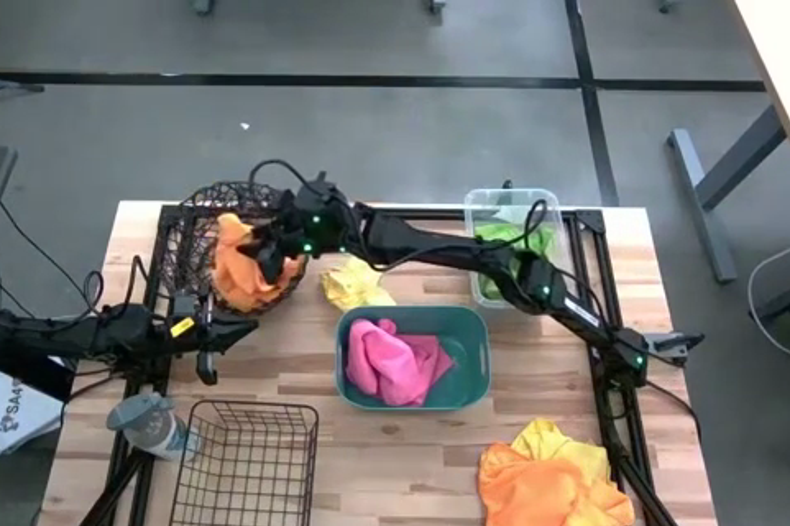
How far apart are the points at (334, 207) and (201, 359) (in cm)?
31.6
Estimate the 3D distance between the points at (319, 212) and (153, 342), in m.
0.354
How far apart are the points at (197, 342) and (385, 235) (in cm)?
35.5
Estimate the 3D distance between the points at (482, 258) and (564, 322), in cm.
20.8
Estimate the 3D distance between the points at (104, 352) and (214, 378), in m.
0.182
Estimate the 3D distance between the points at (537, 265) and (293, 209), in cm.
39.2
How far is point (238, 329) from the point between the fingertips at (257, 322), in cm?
3.3
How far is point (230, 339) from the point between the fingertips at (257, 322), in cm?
5.2
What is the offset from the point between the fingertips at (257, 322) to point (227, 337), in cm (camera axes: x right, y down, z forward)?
-4.9, 2.5, -0.6
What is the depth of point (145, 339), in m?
0.815
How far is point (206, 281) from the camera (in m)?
0.911
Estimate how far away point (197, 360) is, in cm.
82.1
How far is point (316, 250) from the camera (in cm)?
85.4
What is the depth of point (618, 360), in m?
0.902
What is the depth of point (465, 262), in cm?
78.2
